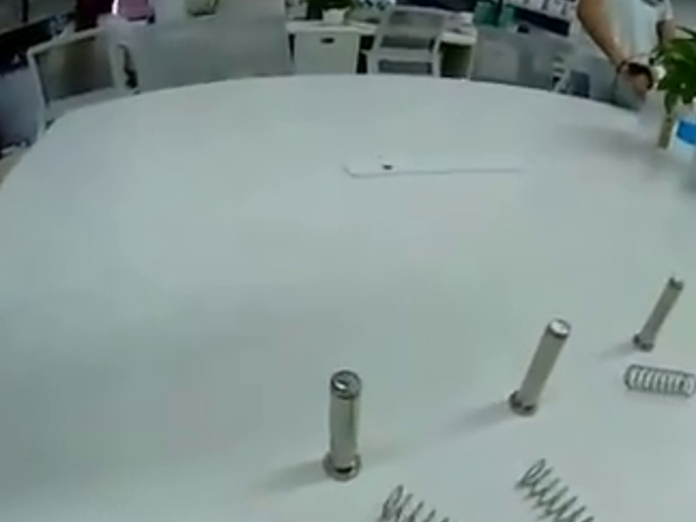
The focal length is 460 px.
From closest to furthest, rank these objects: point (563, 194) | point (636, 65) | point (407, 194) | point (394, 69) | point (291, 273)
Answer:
point (291, 273) → point (407, 194) → point (563, 194) → point (636, 65) → point (394, 69)

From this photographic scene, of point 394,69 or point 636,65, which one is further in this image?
point 394,69

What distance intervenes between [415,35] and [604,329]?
115.85 inches

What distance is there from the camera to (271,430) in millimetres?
208

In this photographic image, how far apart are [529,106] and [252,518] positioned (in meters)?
0.999

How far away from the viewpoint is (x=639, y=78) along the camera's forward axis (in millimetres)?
1171

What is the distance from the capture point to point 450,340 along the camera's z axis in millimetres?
266

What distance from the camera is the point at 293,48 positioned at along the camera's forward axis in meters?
2.632

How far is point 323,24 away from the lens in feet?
9.761

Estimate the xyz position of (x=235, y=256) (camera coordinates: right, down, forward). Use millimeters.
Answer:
(-85, -5, 335)

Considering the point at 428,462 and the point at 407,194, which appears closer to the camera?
the point at 428,462

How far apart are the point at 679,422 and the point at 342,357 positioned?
0.691 ft

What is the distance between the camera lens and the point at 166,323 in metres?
0.271

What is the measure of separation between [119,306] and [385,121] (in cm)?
49.3

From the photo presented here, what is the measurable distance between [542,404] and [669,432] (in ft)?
0.278

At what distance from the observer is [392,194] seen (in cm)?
44.0

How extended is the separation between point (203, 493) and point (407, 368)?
0.420ft

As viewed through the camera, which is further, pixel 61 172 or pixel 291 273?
pixel 61 172

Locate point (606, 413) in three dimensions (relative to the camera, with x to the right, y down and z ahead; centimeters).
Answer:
(14.6, 8.4, 21.6)

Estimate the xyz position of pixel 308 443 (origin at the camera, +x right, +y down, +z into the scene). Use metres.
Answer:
(-0.021, 0.085, 0.201)

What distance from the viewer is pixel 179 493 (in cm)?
17.6

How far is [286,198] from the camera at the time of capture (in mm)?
421

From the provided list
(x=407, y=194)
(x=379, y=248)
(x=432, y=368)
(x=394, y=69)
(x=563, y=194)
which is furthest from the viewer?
(x=394, y=69)
